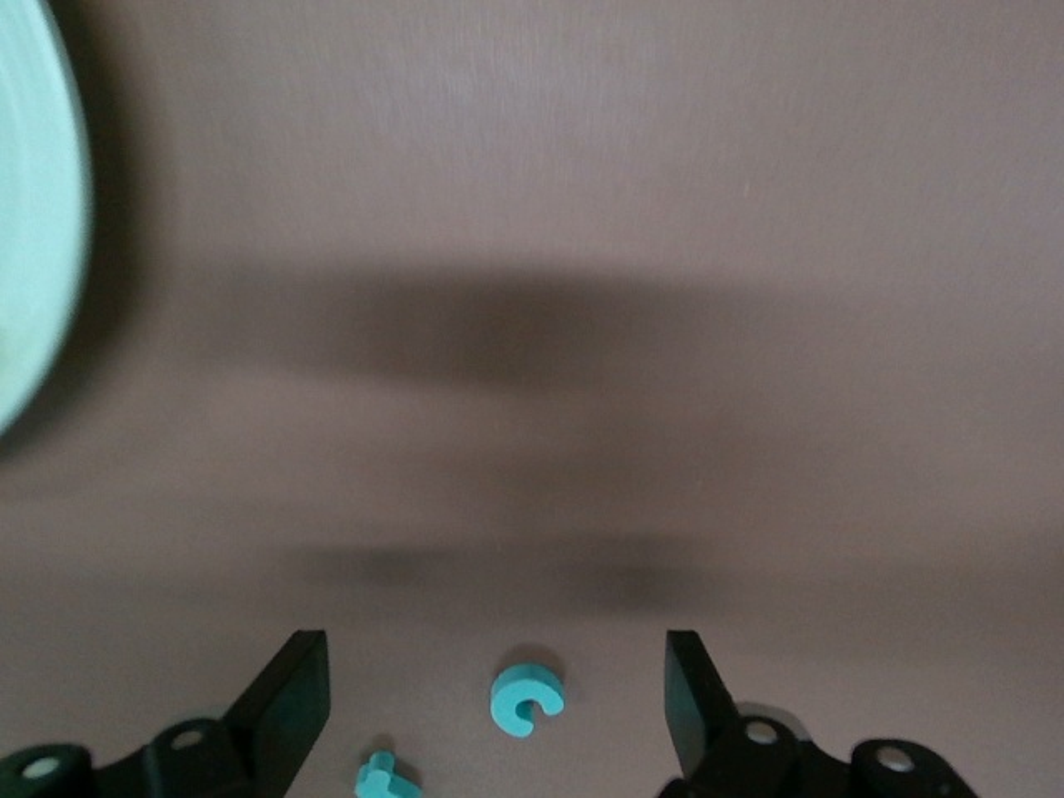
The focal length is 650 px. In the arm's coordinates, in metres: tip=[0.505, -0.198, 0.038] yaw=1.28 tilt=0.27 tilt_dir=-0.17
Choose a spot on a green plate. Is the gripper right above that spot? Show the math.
Green plate: pixel (42, 133)
Spot straight below the gripper: (499, 550)
Error right in the image ~ -0.098 m
Error up in the image ~ 0.125 m
Image right, in the arm's axes = (cos(yaw), sin(yaw)) = (cos(1.28), sin(1.28)) = (0.287, 0.958)
Image up, in the arm's axes = (-sin(yaw), cos(yaw)) = (-0.958, 0.287)
Move = error right * image right + error up * image up = -0.098 * (0.287, 0.958) + 0.125 * (-0.958, 0.287) = (-0.148, -0.058) m
Target = tip + move = (0.505, -0.198) + (-0.148, -0.058) = (0.357, -0.256) m
Length of the move = sqrt((-0.148)**2 + (-0.058)**2) = 0.159 m
Lined up (within 0.02 m)? 0.159 >= 0.02, so no
